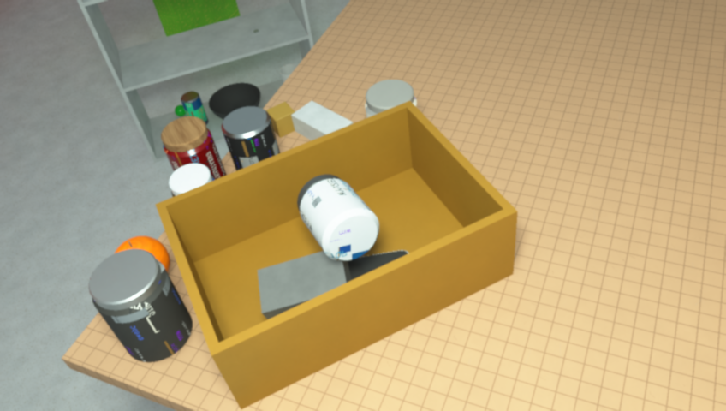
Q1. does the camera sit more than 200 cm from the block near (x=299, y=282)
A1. No

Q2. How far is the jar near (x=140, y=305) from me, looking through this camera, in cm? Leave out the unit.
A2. 74.0

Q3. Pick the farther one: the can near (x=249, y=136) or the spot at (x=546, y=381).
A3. can near (x=249, y=136)

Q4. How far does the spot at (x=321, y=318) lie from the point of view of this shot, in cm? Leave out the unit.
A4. 71.6

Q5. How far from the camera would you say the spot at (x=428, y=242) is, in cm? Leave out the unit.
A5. 89.3

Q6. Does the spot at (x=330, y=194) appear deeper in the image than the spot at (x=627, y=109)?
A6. No

